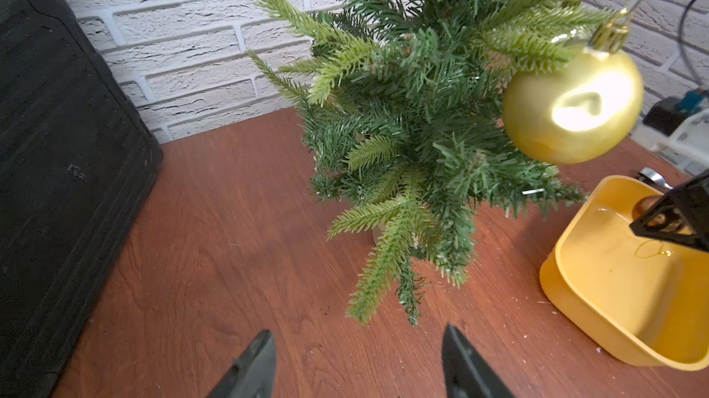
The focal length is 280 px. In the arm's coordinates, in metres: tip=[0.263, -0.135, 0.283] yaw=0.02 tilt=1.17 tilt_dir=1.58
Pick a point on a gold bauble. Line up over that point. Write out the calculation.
Gold bauble: pixel (572, 109)
Where the gripper would land: (354, 396)
Offset right in the picture ~ 0.092 m
Offset up in the picture ~ 0.075 m
Picture right, in the arm's axes = (cos(yaw), sin(yaw)) = (cos(0.02), sin(0.02)) = (1.000, 0.020)
Picture up, in the arm's axes = (-sin(yaw), cos(yaw)) = (-0.020, 1.000)
Move = offset right * picture right + offset up * picture up = 0.092 * (1.000, 0.020) + 0.075 * (-0.020, 1.000) = (0.090, 0.077) m
Target = tip + move = (0.263, -0.135) + (0.090, 0.077) = (0.353, -0.058) m
Length of the move = sqrt(0.090**2 + 0.077**2) = 0.118 m
Already lined up (within 0.02 m)? 0.118 >= 0.02, so no
